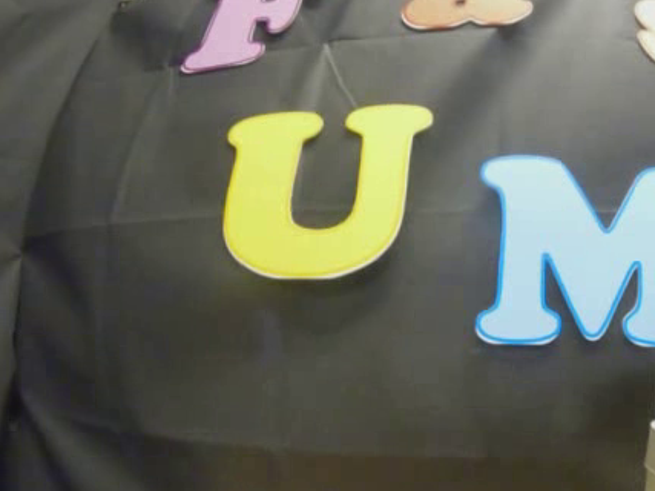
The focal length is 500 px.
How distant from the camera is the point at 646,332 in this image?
25.12 inches

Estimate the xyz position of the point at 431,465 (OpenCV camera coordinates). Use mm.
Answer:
(150, 387, 680)

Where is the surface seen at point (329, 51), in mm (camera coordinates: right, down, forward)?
(-25, -414, 867)

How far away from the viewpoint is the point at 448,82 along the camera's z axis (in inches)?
31.74

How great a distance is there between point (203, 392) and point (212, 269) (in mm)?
230

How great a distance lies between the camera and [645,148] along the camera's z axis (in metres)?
0.710

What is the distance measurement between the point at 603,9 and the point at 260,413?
106.8 centimetres

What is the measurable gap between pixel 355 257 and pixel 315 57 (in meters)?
0.442

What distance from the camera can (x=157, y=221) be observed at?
86.4cm

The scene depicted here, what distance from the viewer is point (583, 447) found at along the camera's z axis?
0.626 m

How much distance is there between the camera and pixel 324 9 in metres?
0.893

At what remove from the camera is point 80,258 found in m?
0.898

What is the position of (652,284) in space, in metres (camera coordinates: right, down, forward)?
(0.507, 0.050, 0.652)

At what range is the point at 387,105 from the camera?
2.658 ft

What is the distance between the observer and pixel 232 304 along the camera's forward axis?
0.800 metres

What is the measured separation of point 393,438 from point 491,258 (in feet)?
1.162

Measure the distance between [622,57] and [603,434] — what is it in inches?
30.96

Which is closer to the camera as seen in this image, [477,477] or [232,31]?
[477,477]

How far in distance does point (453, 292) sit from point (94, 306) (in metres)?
0.661
